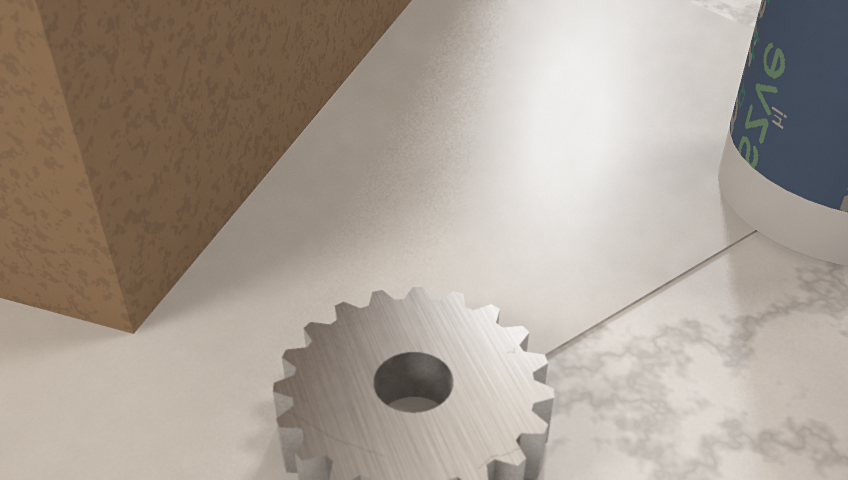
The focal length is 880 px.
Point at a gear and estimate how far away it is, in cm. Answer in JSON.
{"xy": [406, 366], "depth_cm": 17.4}
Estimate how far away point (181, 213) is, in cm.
20.2
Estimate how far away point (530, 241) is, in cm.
21.8
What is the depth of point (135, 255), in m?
0.188
